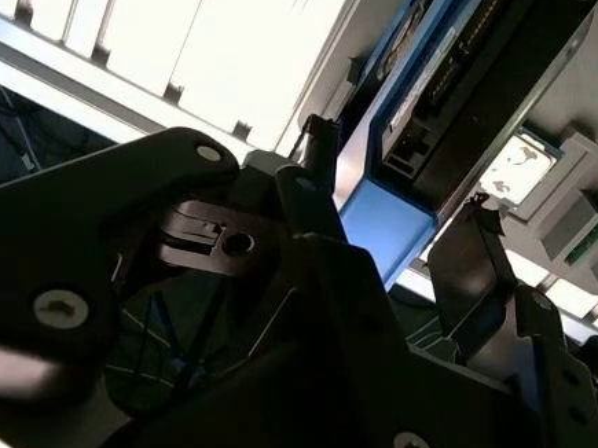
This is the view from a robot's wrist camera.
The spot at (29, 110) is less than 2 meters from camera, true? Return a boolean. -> true
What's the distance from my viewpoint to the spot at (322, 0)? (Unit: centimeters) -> The spot at (322, 0) sits about 25.6 centimeters away.
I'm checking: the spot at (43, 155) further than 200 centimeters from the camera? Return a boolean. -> false
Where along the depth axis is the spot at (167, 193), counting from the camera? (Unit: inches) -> The camera is 3.6 inches from the spot at (167, 193).
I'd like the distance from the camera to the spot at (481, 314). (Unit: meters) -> Somewhere near 0.121 meters.
